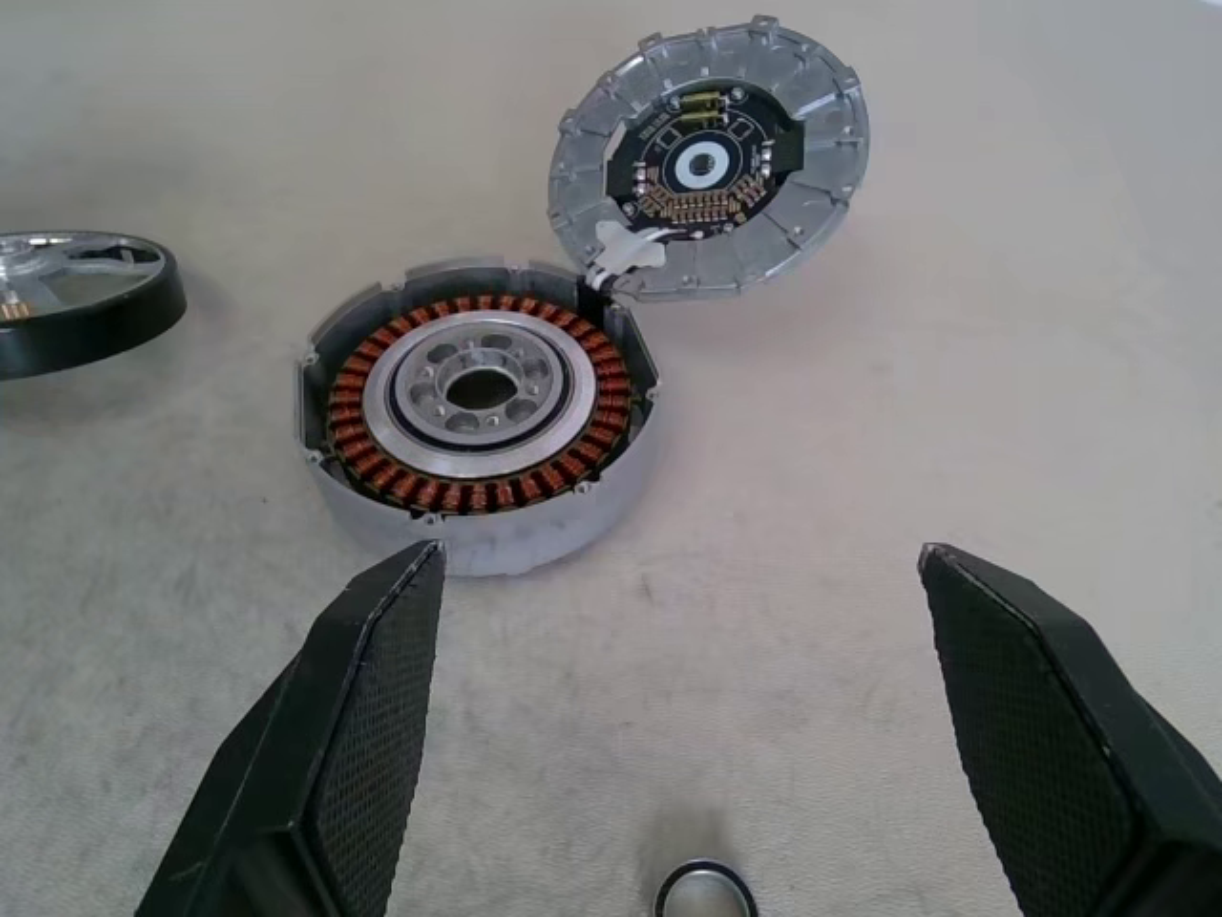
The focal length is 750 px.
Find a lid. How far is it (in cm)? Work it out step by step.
Position in the image: (711, 161)
Opposite edges: (551, 189), (867, 134)
Apparent span = sqrt((867 - 551)**2 + (189 - 134)**2) = 321 px
Actual span ~ 9.0 cm
Distance = focal length * actual span / apparent span = 750 * 9.0 / 321 = 21.0 cm
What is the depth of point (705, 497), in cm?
19.8
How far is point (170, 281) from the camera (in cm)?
22.4
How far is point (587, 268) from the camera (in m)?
0.213
